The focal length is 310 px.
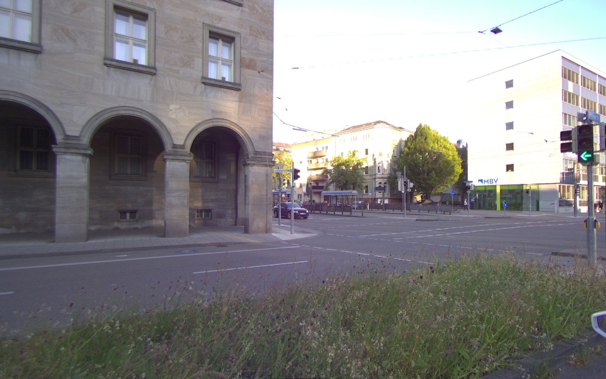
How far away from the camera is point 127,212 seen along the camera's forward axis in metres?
15.4

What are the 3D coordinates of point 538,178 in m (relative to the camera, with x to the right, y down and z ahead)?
(35.28, -1.97, 47.00)

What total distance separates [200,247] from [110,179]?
7.16m

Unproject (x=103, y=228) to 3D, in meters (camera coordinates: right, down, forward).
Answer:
(-9.43, 1.63, 14.54)

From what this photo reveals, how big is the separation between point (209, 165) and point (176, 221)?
16.9 ft

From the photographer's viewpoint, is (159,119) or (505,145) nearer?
(159,119)

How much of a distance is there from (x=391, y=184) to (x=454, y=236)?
46.4 metres

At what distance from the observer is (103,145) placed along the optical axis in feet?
48.3

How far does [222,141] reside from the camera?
691 inches

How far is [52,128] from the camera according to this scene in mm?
11057

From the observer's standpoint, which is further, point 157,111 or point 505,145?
point 505,145

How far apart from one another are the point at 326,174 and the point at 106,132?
60.3m

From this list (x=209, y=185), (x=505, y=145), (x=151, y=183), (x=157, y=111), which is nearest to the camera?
(x=157, y=111)

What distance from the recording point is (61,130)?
11.2m

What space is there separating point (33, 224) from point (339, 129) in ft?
206

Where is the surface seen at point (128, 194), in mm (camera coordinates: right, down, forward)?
(-8666, 121, 15208)

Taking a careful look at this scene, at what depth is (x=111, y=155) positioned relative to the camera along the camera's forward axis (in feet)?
48.8

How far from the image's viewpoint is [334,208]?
3364 centimetres

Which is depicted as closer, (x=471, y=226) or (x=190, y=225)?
(x=190, y=225)

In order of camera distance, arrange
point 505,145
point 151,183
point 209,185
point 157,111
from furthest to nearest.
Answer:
point 505,145
point 209,185
point 151,183
point 157,111

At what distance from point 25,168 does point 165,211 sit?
21.4ft

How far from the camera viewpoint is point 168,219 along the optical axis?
12930mm

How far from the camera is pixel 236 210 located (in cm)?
1777
